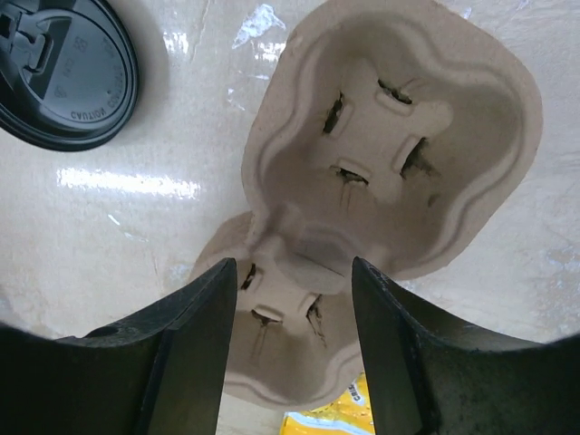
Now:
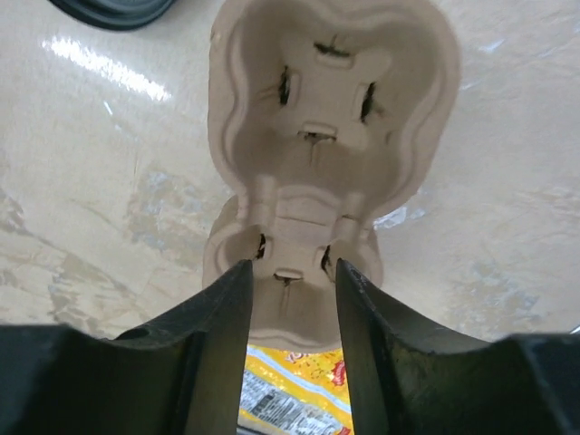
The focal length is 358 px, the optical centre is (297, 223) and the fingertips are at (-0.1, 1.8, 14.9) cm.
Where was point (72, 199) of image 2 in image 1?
[109, 316]
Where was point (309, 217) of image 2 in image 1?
[327, 262]
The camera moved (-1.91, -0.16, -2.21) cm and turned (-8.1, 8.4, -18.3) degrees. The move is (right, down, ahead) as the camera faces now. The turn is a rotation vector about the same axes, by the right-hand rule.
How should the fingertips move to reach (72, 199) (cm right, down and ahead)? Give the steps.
Match in image 1: (109, 316)
Lens distortion: small
Without the rotation = (109, 316) rotated by (8.1, -8.4, 18.3) degrees = (26, 194)
Parallax in x = 26 - 72 = -46 px
Pixels from centre = 26 - 297 = -271 px
Depth = (focal length × move right - pixels from centre × move ahead) / parallax = (358 × (-1.91) - (-271) × (-2.21)) / (-46) = (-683.78 - 598.91) / (-46) = -1282.69 / (-46) = 27.9 cm
Right of the camera ≈ -17.8 cm
Down from the camera ≈ -1.8 cm
From the fingertips = (right, down, depth) - fingertips = (-17.8, -1.8, 27.9) - (-0.1, 1.8, 14.9) = (-17.7, -3.6, 13.0) cm
Would the fingertips close on that exact spot? no
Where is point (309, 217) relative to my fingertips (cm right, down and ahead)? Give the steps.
Match in image 1: (327, 262)
Lens distortion: small
Without the rotation = (327, 262) rotated by (8.1, -8.4, 18.3) degrees = (270, 211)
Parallax in x = 270 - 309 = -39 px
Pixels from centre = 270 - 297 = -27 px
Depth = (focal length × move right - pixels from centre × move ahead) / parallax = (358 × (-1.91) - (-27) × (-2.21)) / (-39) = (-683.78 - 59.67) / (-39) = -743.45 / (-39) = 19.1 cm
Right of the camera = (x - centre x) × depth / focal length = (309 - 297) × 19.1 / 358 = 0.6 cm
Down from the camera = (y - centre y) × depth / focal length = (217 - 223) × 19.1 / 358 = -0.3 cm
From the fingertips = (right, down, depth) - fingertips = (0.6, -0.3, 19.1) - (-0.1, 1.8, 14.9) = (0.7, -2.1, 4.2) cm
Would the fingertips close on that exact spot? no
